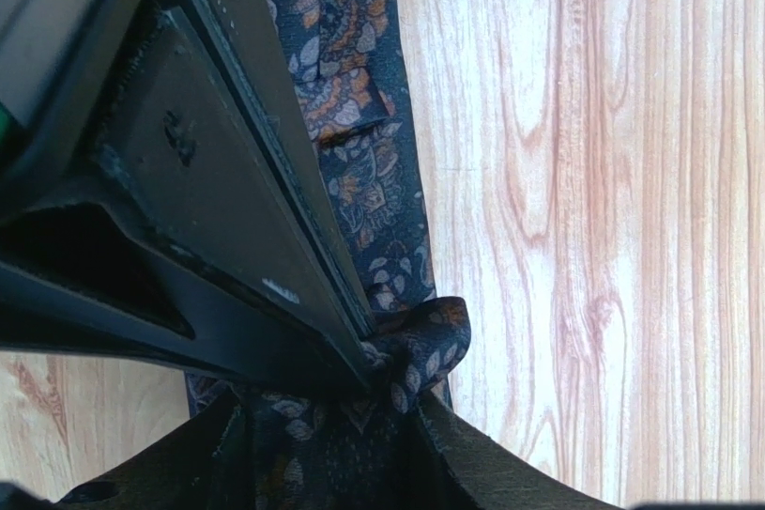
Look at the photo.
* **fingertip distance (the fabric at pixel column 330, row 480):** 3 cm
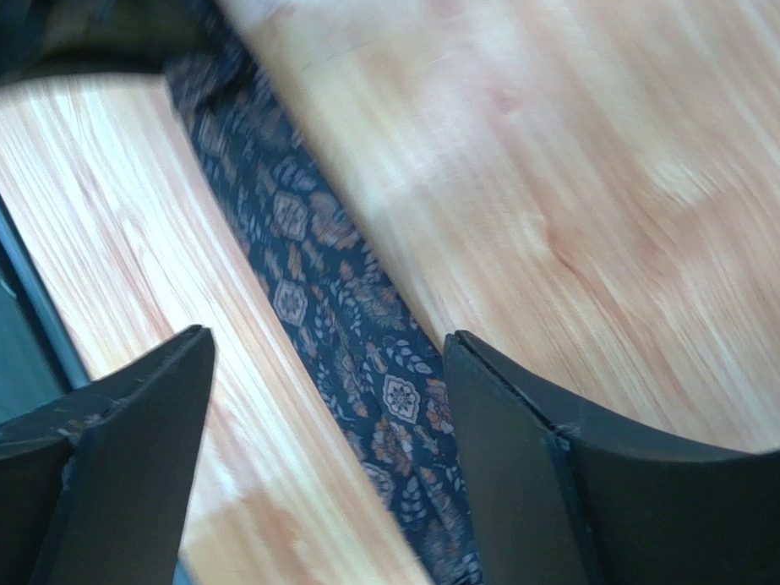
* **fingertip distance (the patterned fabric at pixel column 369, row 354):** 9 cm
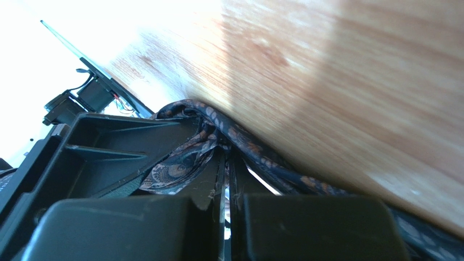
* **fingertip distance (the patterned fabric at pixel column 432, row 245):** 10 cm
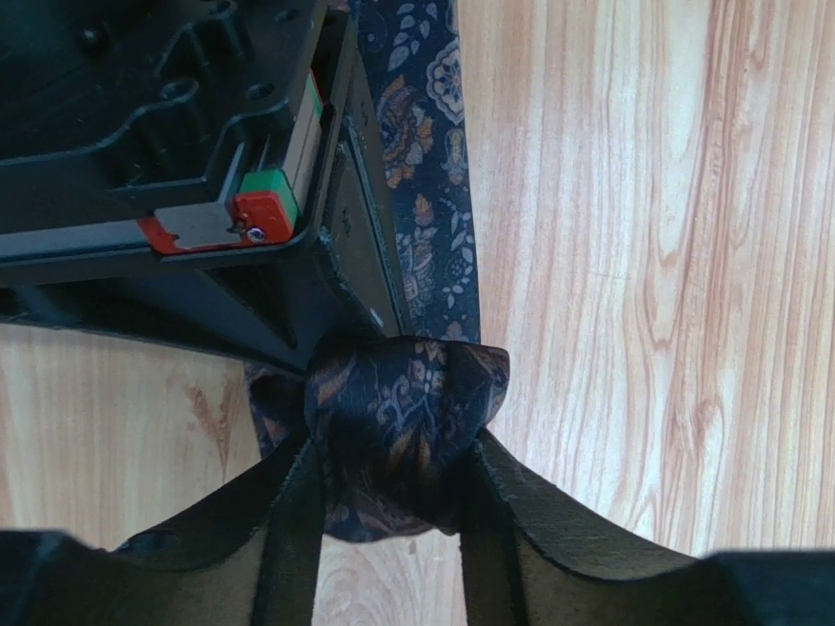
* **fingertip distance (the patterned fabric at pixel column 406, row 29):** 10 cm
